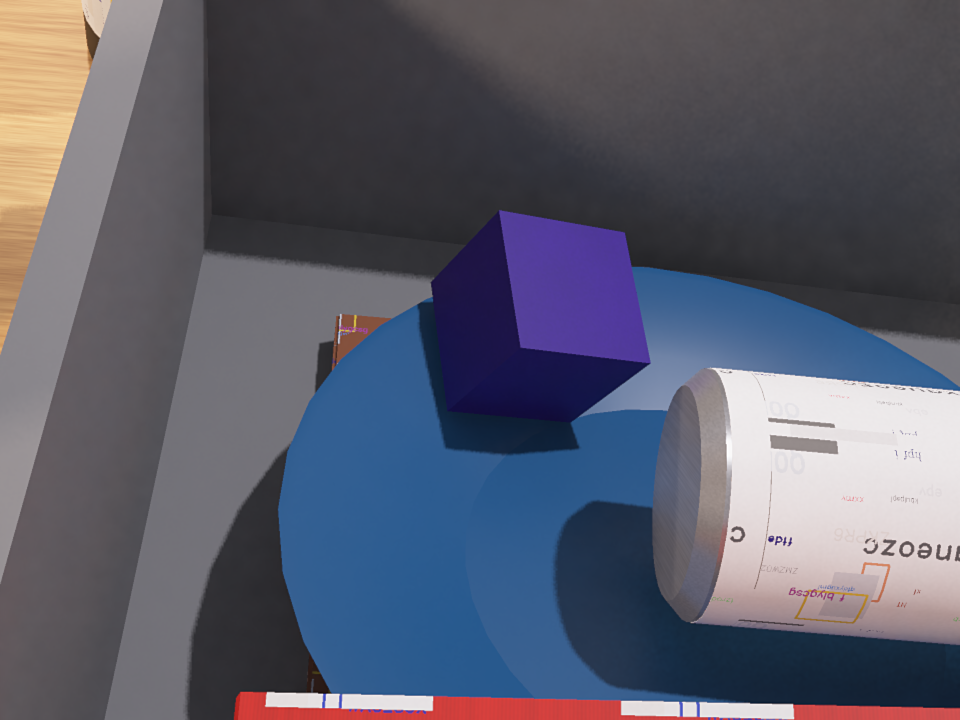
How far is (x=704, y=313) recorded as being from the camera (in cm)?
37.1

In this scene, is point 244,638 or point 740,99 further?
point 740,99

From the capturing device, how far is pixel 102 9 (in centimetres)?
40.5

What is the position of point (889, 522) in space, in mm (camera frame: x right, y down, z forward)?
(78, 31, 259)

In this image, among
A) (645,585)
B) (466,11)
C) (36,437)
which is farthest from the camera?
(466,11)

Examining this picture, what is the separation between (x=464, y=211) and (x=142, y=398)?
12.4cm

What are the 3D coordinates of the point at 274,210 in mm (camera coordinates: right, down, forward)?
(-60, -44, 393)

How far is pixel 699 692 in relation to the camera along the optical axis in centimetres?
28.7

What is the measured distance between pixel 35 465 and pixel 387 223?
0.202 metres

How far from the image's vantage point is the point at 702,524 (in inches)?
10.24

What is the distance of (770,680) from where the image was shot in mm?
293

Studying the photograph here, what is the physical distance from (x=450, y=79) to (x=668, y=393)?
0.329 feet

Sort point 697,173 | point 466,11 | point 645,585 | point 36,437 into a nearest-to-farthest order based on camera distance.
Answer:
1. point 36,437
2. point 645,585
3. point 466,11
4. point 697,173

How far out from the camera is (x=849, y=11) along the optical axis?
0.330 m

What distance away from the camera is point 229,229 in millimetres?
393

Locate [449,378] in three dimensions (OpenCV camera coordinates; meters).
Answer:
(-0.007, 0.004, 0.328)

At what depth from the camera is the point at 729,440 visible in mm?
260

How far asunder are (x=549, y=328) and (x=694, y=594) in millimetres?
72

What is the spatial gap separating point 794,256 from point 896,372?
0.054 m

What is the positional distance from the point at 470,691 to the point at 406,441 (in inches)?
2.70

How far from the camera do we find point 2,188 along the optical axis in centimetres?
39.4

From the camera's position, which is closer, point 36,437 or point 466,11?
point 36,437
